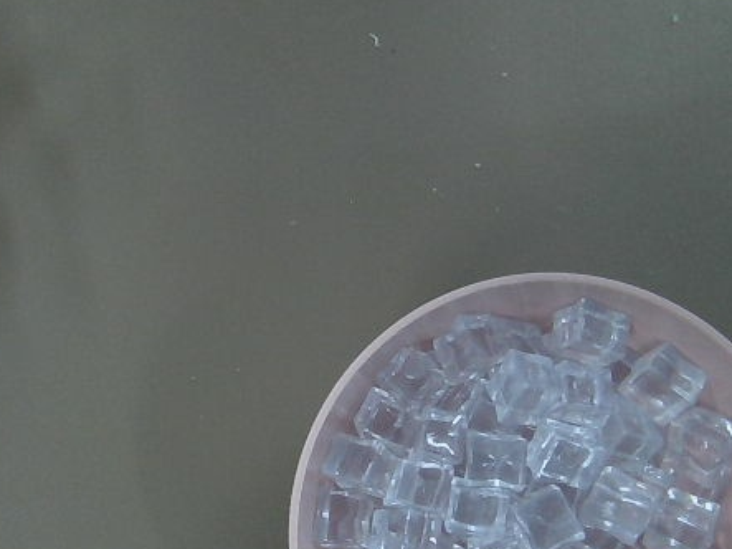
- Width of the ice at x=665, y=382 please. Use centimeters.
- 2.8 centimeters
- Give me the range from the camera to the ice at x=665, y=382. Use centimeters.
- 31.4 centimeters
